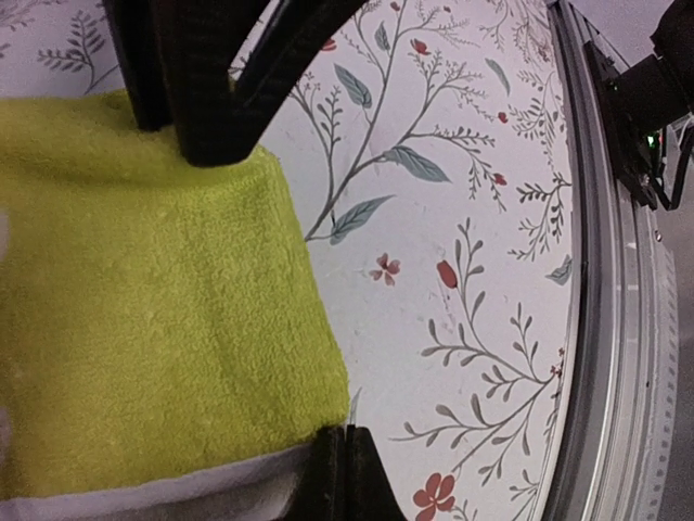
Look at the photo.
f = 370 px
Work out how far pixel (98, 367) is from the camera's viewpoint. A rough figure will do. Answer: 7 cm.
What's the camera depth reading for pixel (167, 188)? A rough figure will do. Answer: 9 cm.
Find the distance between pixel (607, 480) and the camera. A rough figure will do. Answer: 14 cm.
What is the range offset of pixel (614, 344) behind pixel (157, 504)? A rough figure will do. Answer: 10 cm.
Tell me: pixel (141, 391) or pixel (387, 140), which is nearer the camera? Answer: Pixel (141, 391).
